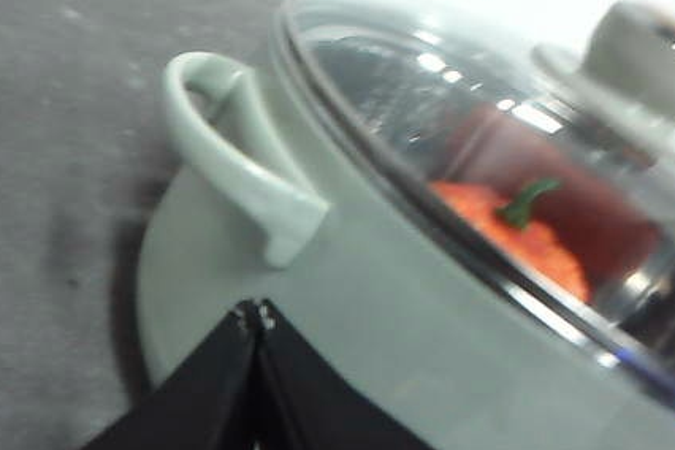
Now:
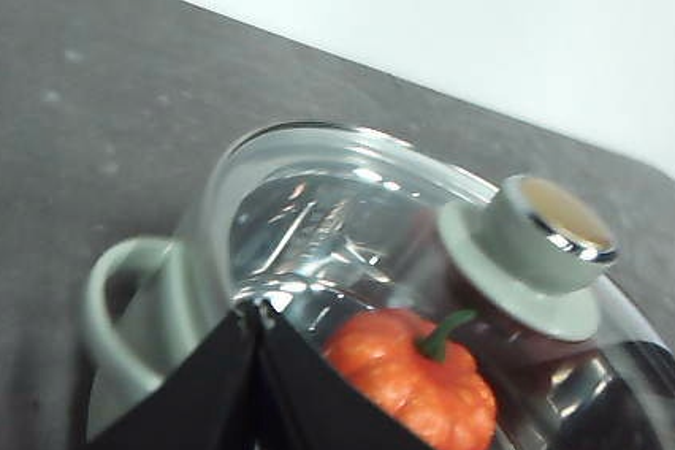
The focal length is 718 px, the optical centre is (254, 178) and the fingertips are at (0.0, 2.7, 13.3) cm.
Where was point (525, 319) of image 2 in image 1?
[642, 145]
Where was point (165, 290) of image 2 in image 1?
[246, 113]
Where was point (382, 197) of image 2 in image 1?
[441, 89]
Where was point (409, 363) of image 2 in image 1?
[491, 227]
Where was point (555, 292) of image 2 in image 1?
[674, 116]
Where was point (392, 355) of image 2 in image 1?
[473, 218]
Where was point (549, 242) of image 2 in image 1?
out of view
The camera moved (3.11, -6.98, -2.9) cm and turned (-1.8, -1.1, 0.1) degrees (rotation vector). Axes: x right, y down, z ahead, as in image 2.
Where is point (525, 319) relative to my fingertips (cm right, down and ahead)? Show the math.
Same point in image 1: (642, 145)
Lens distortion: small
With the camera's turn undone = (642, 145) rotated by (1.8, 1.1, -0.1) degrees = (661, 121)
Shift in y = 121 - 319 = -198 px
Pixels from centre = 121 - 178 = -57 px
Depth = (focal length * move down - pixels from centre * move ahead) / shift = (718 * (-6.98) - (-57) * (-2.9)) / (-198) = (-5011.64 - 165.3) / (-198) = -5176.94 / (-198) = 26.1 cm
Right of the camera = (x - centre x) * depth / focal length = (525 - 254) * 26.1 / 718 = 9.9 cm
Down from the camera = (y - centre y) * depth / focal length = (319 - 178) * 26.1 / 718 = 5.1 cm
From the fingertips = (right, down, depth) - fingertips = (9.9, 5.1, 26.1) - (0.0, 2.7, 13.3) = (9.9, 2.4, 12.8) cm
If I closed now, would that point be between the fingertips? no
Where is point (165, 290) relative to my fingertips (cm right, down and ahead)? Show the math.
Same point in image 1: (246, 113)
Lens distortion: small
With the camera's turn undone = (246, 113) rotated by (1.8, 1.1, -0.1) degrees = (260, 90)
Shift in y = 90 - 290 = -200 px
Pixels from centre = 90 - 178 = -88 px
Depth = (focal length * move down - pixels from centre * move ahead) / shift = (718 * (-6.98) - (-88) * (-2.9)) / (-200) = (-5011.64 - 255.2) / (-200) = -5266.84 / (-200) = 26.3 cm
Right of the camera = (x - centre x) * depth / focal length = (165 - 254) * 26.3 / 718 = -3.3 cm
Down from the camera = (y - centre y) * depth / focal length = (290 - 178) * 26.3 / 718 = 4.1 cm
From the fingertips = (right, down, depth) - fingertips = (-3.3, 4.1, 26.3) - (0.0, 2.7, 13.3) = (-3.3, 1.4, 13.0) cm
If I closed now, would that point be between the fingertips? no
